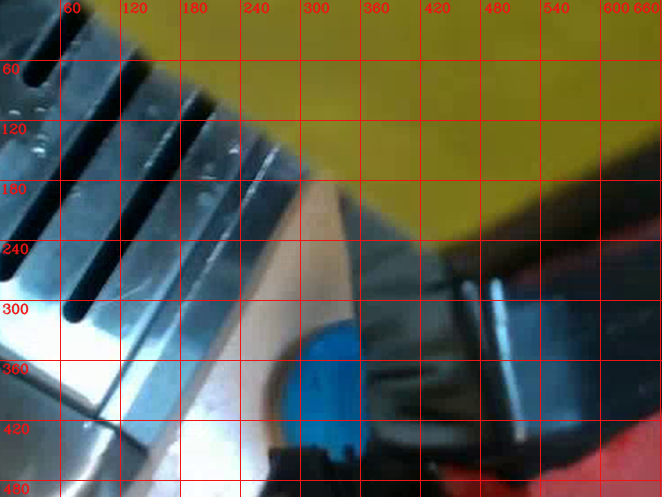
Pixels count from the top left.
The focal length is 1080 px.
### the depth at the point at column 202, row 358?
22.2 centimeters

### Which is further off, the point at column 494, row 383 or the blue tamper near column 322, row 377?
the blue tamper near column 322, row 377

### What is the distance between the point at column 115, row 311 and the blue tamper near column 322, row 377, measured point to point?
7.5 centimeters

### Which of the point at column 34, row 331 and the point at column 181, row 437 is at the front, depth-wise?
the point at column 34, row 331

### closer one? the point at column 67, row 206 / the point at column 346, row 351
the point at column 67, row 206

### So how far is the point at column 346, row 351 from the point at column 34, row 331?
9.4 centimeters

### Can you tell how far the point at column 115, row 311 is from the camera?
21.3 centimeters

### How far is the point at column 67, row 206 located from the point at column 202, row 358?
4.1 centimeters

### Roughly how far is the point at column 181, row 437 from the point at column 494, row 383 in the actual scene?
18.7 centimeters

